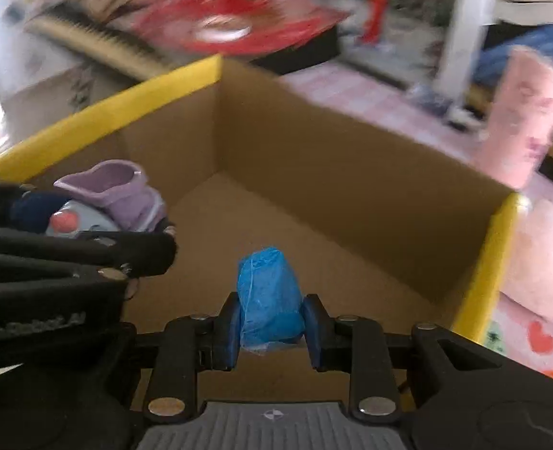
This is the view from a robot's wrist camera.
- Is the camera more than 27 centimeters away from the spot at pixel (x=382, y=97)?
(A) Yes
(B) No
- A
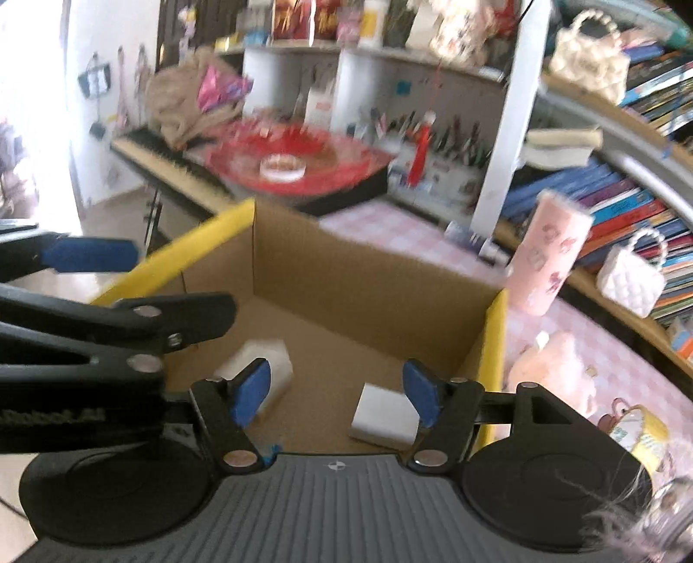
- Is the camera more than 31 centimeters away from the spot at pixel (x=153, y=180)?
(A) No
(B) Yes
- B
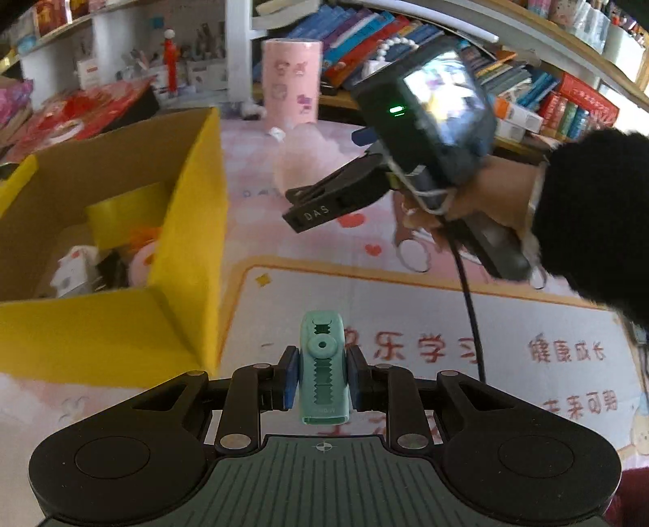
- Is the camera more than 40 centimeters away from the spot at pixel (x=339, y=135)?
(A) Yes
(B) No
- A
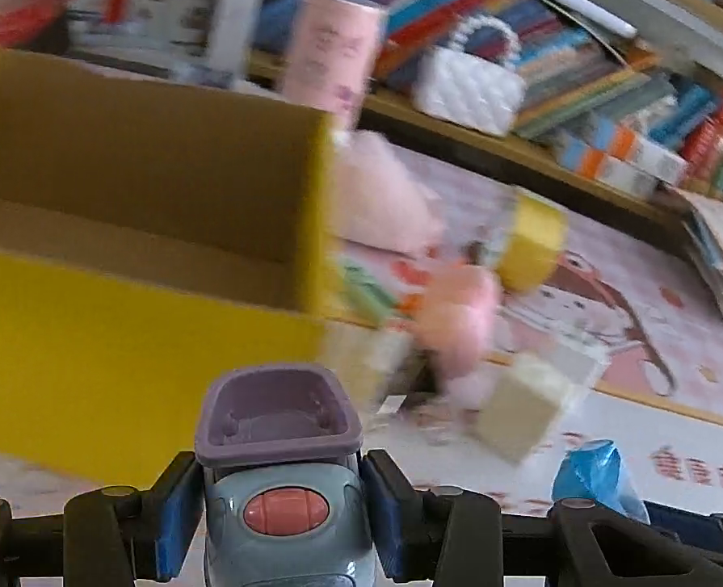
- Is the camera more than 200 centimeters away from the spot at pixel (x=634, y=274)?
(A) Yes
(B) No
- B
